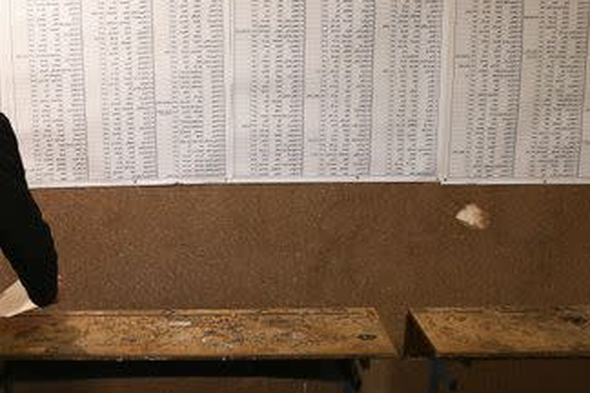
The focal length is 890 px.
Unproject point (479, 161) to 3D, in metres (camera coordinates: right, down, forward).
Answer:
(0.67, -0.12, 3.41)

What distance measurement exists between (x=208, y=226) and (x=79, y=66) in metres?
0.73

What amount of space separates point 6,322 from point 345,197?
131 centimetres

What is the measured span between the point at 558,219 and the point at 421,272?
55cm

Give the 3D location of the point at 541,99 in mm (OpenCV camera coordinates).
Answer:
(891, -345, 3426)

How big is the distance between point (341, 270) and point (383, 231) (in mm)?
210

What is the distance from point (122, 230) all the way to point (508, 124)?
147cm

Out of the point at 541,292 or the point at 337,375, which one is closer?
the point at 337,375

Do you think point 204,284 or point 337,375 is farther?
point 204,284

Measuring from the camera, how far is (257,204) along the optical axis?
3312mm

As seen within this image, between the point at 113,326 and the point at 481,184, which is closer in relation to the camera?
the point at 113,326

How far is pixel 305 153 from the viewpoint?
331cm

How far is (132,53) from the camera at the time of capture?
3.18 meters

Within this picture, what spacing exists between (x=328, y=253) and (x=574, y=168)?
965 mm

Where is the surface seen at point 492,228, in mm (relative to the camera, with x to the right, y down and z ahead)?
(736, 127, 3455)

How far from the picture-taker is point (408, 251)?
11.2 ft

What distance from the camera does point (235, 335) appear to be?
2785 millimetres

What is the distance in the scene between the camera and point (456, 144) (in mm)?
3392

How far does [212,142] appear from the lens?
3256 millimetres

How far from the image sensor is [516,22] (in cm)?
338

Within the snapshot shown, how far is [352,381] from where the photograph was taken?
277 centimetres
